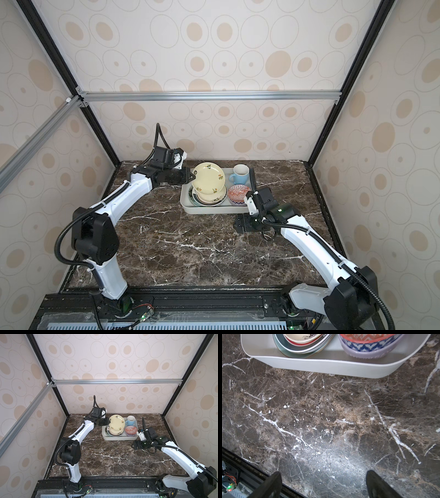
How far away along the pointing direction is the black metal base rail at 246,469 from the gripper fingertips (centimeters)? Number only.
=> 18.6
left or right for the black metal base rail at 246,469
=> left
